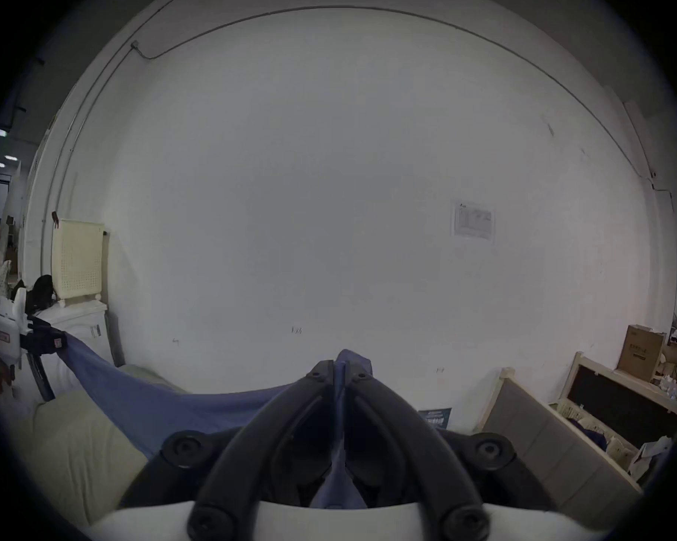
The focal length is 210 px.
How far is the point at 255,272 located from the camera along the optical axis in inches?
30.48

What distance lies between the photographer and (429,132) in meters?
0.73

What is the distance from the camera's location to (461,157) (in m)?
0.73

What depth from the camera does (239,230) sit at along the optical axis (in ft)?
2.53

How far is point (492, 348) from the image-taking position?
2.444ft

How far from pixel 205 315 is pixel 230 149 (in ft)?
2.42

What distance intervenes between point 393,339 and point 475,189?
713mm

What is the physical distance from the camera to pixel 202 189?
77.1 cm

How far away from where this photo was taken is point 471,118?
2.352ft

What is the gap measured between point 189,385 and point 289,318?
71.5 centimetres

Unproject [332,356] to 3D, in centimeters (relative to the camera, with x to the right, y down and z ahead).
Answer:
(-2.2, 33.1, 77.5)

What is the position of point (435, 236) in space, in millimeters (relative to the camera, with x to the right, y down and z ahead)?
(366, -130, 745)

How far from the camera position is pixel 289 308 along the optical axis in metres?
0.78

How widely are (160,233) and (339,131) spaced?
3.140 ft

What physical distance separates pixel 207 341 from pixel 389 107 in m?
1.31

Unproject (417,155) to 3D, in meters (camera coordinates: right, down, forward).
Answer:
(0.315, -0.464, 0.736)

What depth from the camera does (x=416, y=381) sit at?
76.6 cm

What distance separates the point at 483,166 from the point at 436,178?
0.887 ft
